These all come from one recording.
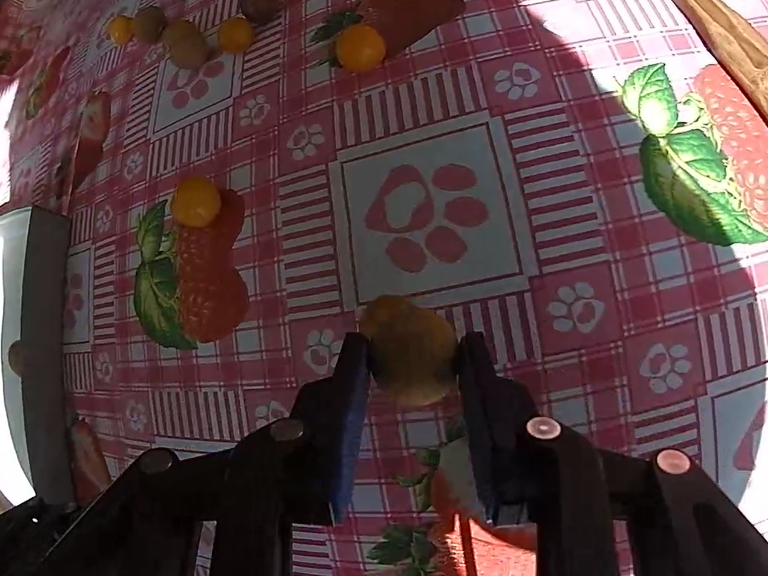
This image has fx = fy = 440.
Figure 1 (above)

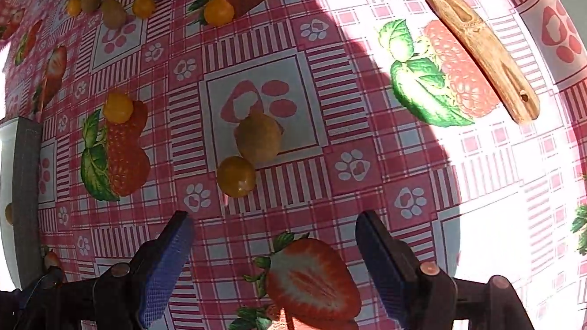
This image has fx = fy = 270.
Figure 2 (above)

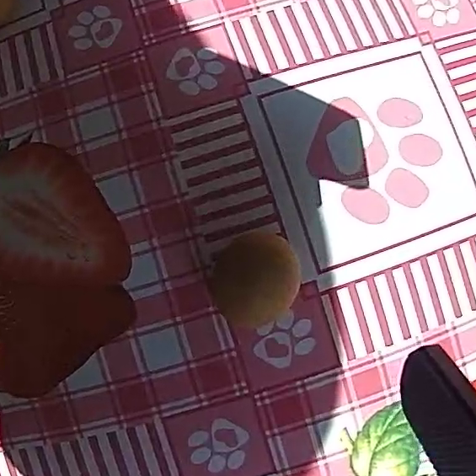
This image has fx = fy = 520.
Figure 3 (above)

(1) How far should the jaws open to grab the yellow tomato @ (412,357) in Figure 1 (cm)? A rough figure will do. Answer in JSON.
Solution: {"answer_cm": 2}
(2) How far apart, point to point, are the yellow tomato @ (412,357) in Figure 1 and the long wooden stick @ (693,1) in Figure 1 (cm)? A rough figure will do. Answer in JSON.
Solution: {"answer_cm": 19}
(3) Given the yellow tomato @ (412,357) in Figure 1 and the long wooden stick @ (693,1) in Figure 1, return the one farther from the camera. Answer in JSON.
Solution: {"answer": "long wooden stick"}
